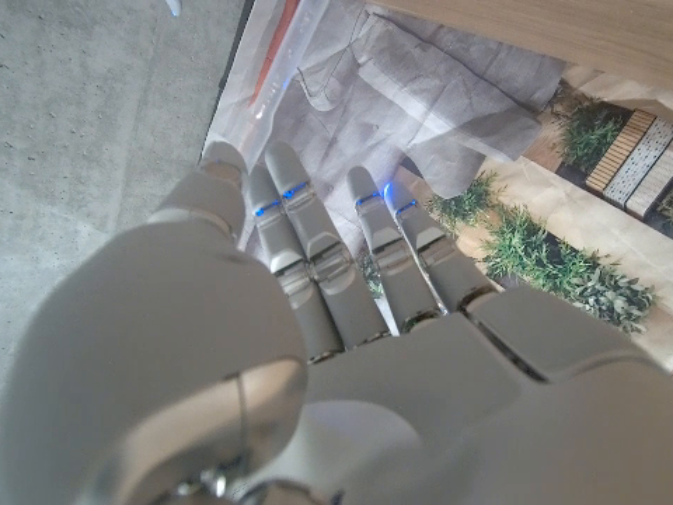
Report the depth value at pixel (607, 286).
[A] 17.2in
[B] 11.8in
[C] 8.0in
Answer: [A]
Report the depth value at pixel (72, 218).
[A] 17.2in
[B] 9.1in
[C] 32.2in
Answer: [C]
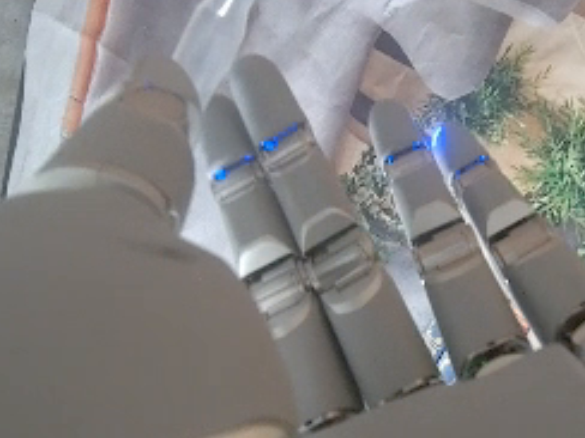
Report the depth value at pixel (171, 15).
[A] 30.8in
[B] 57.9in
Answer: [A]
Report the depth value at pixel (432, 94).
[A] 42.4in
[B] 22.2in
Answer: [B]
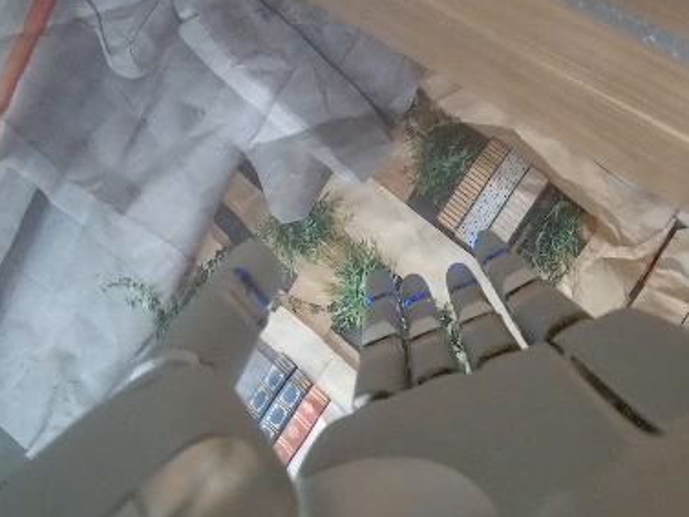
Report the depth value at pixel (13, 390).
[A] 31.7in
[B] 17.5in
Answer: [A]
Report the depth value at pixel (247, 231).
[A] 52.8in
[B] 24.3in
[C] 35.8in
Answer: [B]
